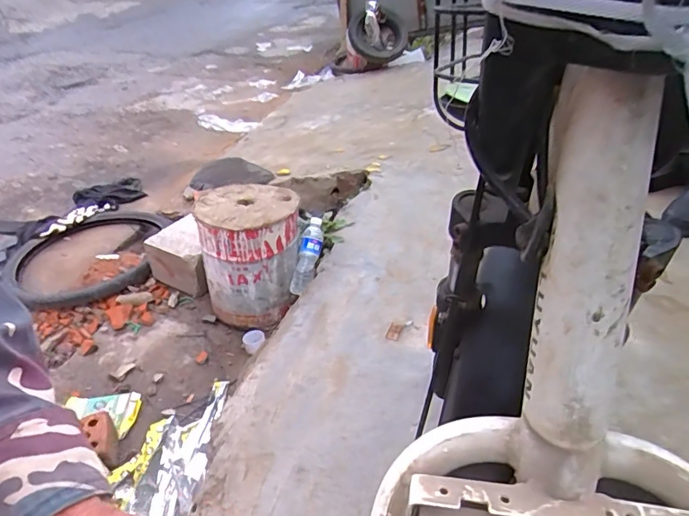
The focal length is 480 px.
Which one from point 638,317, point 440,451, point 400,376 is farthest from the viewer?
point 638,317

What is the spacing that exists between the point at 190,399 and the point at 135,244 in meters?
0.832

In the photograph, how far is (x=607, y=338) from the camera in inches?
11.61

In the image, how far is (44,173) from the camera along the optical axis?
2.244 meters

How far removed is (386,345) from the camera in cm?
97.8

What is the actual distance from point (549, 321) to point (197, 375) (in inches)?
42.78

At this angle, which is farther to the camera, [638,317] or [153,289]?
[153,289]

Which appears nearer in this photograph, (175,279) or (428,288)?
(428,288)

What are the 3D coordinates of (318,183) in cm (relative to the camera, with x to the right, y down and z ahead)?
(-9.5, -26.8, 172.6)

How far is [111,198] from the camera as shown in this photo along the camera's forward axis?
6.498 ft

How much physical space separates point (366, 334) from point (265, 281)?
38.2 centimetres

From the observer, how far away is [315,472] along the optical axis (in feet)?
2.442

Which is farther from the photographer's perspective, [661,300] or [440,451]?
[661,300]

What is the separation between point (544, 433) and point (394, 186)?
4.156ft

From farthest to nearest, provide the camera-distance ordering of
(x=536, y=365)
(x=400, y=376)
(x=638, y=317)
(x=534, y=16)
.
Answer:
(x=638, y=317) → (x=400, y=376) → (x=536, y=365) → (x=534, y=16)

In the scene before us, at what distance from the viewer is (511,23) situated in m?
0.251

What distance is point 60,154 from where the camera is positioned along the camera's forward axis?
2.428 m

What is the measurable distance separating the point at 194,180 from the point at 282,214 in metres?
0.992

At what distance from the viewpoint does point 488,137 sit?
31.8 centimetres

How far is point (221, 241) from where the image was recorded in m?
1.189

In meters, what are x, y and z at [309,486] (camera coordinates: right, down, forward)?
(-0.055, 0.347, 0.723)

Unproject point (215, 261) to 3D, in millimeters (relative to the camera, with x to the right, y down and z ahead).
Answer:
(-348, 11, 1257)

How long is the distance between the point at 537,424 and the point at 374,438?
0.488 metres
